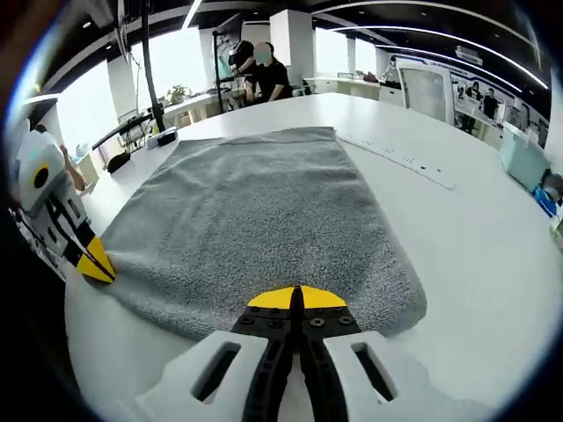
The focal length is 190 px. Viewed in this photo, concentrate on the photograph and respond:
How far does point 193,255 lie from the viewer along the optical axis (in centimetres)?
14.1

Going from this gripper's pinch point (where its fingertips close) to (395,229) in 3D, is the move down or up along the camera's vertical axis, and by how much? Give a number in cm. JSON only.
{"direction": "up", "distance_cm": 3.2}

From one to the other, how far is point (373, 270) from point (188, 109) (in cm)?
229.1

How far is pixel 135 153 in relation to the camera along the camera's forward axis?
45.5cm

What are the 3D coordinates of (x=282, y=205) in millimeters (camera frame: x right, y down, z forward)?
(-9, 0, 185)

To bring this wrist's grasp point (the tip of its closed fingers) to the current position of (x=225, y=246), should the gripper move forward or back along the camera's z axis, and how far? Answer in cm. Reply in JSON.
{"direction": "forward", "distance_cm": 2.1}

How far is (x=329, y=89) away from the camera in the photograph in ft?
9.066

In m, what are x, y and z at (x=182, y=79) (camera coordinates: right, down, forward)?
(-2.422, -2.797, 2.902)

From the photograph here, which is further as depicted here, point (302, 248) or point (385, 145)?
point (385, 145)

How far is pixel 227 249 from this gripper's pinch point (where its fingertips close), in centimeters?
7.0

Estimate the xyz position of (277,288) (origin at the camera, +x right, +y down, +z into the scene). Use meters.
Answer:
(-0.010, 0.057, 0.118)

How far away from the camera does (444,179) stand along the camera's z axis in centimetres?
21.3

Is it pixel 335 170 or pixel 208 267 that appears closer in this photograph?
pixel 208 267

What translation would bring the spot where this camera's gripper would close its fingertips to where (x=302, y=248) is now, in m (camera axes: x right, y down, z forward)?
(-0.003, -0.022, 0.016)

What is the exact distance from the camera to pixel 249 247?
0.484 feet

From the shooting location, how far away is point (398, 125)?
0.417 m

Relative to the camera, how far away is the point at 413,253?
13.1 cm

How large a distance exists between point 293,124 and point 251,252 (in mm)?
357

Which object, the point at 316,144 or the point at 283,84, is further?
the point at 283,84

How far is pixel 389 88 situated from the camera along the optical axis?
185.8cm

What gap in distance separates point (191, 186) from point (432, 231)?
291 millimetres

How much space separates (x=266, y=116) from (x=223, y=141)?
0.717ft

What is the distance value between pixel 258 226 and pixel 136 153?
59.9 cm

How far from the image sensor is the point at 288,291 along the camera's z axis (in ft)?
0.323

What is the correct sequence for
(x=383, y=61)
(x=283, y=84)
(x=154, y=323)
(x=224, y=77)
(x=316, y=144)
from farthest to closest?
(x=383, y=61), (x=283, y=84), (x=224, y=77), (x=316, y=144), (x=154, y=323)

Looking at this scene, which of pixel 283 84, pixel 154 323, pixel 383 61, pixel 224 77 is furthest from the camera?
pixel 383 61

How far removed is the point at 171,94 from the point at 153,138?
8.941ft
